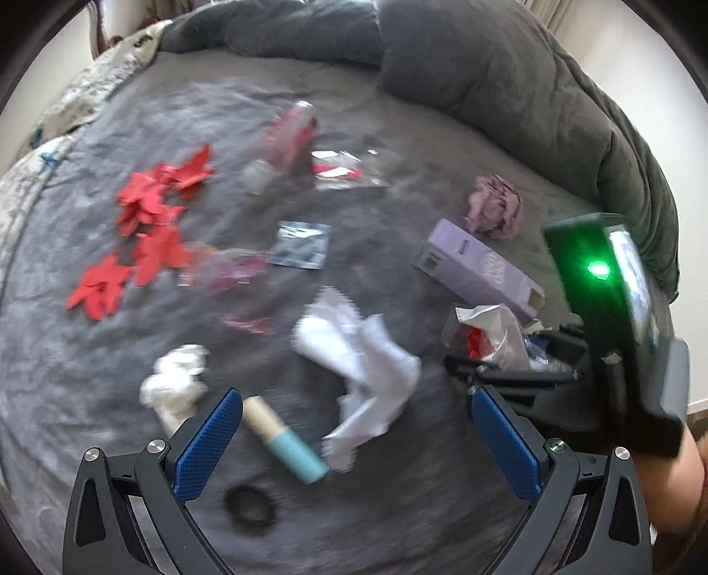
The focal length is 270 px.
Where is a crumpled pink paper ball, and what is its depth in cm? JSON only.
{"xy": [493, 205], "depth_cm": 22.3}
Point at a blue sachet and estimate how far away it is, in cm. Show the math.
Location: (302, 244)
Opposite edges: (274, 241), (328, 248)
Apparent size = √((328 - 274)² + (248 - 241)²) = 54 px
True size ≈ 4.6 cm
Depth = focal length · true size / apparent size = 270 · 4.6 / 54 = 23.0 cm
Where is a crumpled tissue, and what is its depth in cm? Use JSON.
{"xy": [177, 381], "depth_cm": 14.6}
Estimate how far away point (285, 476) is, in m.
0.155
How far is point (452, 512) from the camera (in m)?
0.155
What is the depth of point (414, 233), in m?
0.245
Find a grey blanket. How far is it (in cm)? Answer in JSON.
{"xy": [398, 145], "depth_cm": 29.4}
